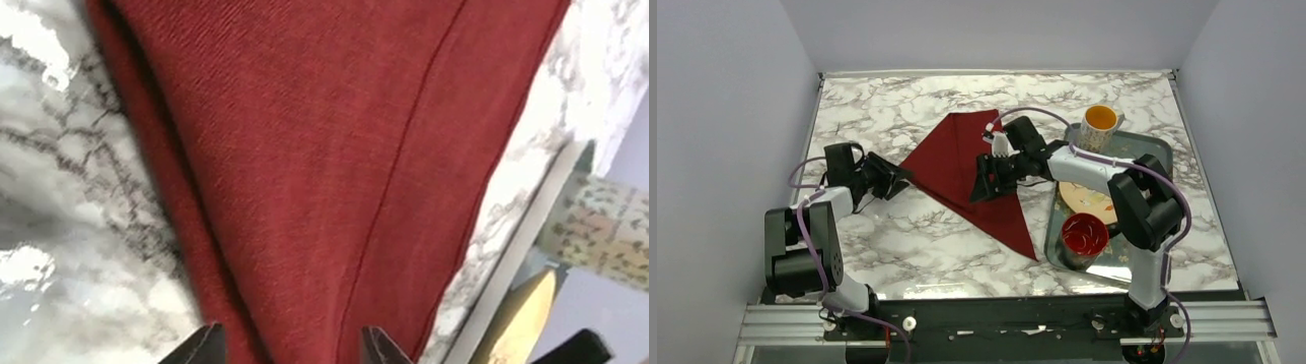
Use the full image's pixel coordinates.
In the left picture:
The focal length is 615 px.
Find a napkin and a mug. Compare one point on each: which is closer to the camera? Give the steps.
Napkin: pixel (360, 80), depth ≈ 21.9 cm
Mug: pixel (618, 228), depth ≈ 53.4 cm
Comparison: 21.9 < 53.4
Answer: napkin
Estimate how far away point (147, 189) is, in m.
0.16
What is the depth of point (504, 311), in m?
0.52
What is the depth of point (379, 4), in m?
0.21
